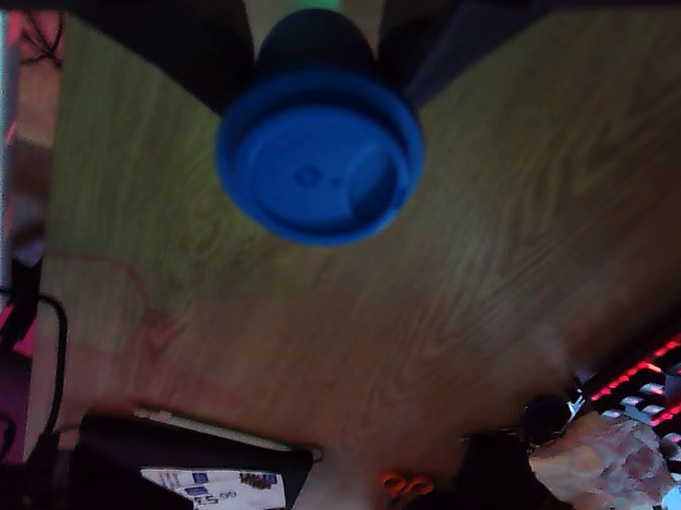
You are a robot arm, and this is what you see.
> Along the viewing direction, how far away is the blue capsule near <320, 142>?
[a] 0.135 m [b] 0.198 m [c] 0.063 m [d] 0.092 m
d
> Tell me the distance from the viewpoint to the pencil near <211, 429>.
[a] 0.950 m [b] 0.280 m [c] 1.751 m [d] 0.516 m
d
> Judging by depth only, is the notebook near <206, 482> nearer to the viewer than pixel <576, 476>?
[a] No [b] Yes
a
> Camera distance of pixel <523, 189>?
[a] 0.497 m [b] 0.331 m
b
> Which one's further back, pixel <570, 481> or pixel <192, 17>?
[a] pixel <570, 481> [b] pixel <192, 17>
a
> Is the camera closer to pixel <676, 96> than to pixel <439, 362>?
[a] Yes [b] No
a
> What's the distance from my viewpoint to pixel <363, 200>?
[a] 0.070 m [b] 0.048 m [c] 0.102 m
c
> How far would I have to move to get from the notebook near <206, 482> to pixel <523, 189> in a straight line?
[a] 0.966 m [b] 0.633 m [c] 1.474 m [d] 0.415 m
d
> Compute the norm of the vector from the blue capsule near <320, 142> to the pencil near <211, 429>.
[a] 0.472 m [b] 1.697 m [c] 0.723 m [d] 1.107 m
a
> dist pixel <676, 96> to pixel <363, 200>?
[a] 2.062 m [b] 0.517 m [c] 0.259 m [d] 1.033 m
c
